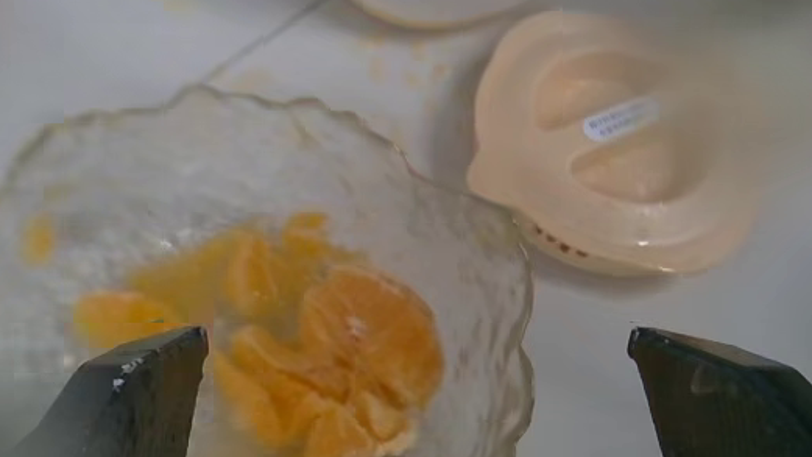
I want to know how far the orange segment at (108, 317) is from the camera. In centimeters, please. 21.2 centimeters.
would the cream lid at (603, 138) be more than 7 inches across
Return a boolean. False
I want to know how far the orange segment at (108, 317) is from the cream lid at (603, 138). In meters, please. 0.203 meters.
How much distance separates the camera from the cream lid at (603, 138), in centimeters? 24.9 centimeters.
